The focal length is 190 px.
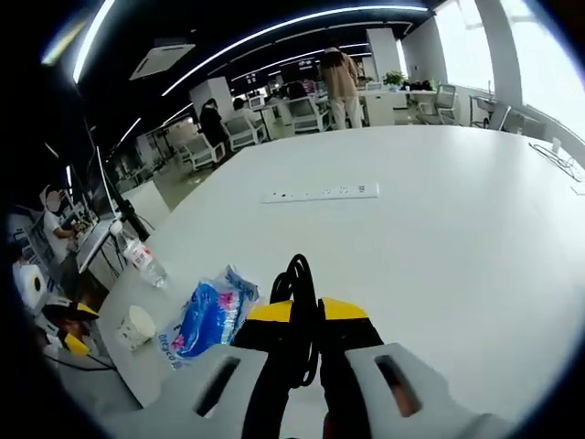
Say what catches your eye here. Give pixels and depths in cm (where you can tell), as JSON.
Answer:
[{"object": "bottle", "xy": [144, 262], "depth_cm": 30.0}, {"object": "cup", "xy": [137, 325]}, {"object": "white power strip", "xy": [321, 193], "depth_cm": 46.1}, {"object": "standing person", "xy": [342, 76], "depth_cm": 197.7}, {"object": "tissue pack", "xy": [208, 313], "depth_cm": 23.1}, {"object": "black cable", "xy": [298, 275]}]

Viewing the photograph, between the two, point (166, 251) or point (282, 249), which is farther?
point (166, 251)

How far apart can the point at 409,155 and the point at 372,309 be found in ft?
1.601

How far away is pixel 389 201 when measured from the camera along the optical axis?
371 millimetres

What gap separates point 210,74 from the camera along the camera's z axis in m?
4.209

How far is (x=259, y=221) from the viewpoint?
1.426 ft

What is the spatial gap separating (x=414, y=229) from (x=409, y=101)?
5.524 m

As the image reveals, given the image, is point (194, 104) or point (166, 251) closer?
point (166, 251)

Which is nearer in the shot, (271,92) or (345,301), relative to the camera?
(345,301)

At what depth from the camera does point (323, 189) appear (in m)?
0.471

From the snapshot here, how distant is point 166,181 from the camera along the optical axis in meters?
4.029

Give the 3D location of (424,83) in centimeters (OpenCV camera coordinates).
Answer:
(210.8, -222.5, 224.8)

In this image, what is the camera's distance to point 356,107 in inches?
90.64

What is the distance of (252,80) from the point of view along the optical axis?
2.841 meters

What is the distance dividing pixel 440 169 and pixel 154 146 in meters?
6.129

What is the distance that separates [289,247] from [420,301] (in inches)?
9.26

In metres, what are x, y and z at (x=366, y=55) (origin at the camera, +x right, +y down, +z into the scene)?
(1.852, -4.480, 3.878)

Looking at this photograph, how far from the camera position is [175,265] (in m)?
0.382
